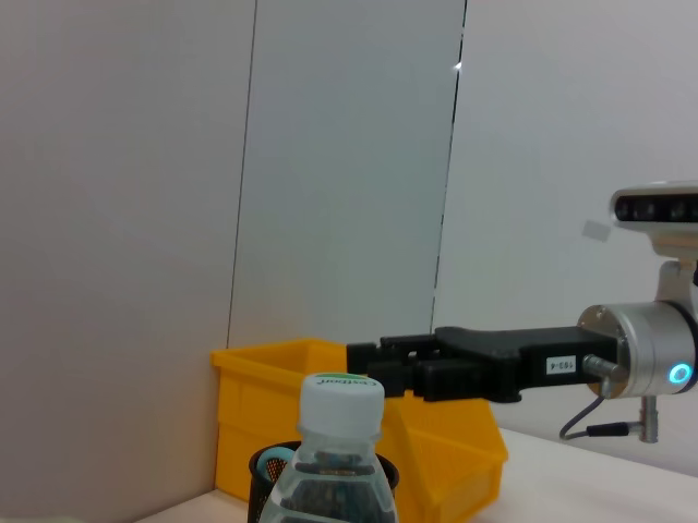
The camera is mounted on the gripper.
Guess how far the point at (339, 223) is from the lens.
~698 mm
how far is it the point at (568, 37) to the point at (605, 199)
~203 mm
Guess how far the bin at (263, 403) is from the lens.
~532 mm
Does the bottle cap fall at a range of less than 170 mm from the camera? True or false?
false
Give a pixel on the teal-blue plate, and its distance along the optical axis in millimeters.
no teal-blue plate in view
